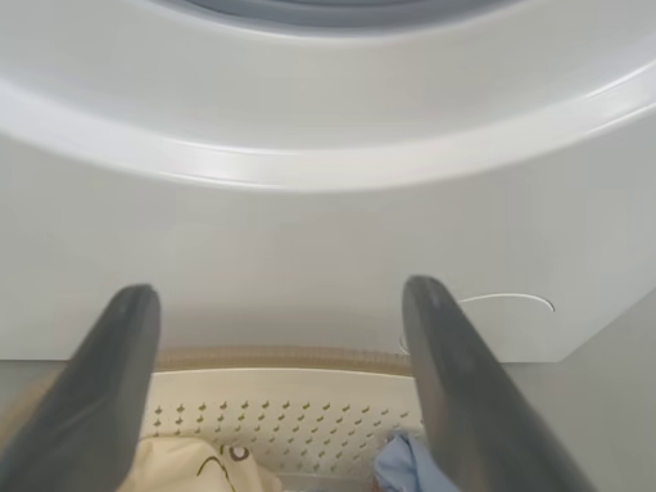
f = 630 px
3D dist the spot at pixel (385,486) to the spot at pixel (627,488)	0.22 metres
distance between the spot at pixel (338,421) and the spot at pixel (606,361)	0.28 metres
line length the spot at pixel (181,153) to the spot at pixel (28,185)	0.07 metres
the spot at pixel (181,153) camera range	0.28 metres
relative depth the spot at pixel (627,488) wrt the spot at pixel (28,185)	0.22 metres
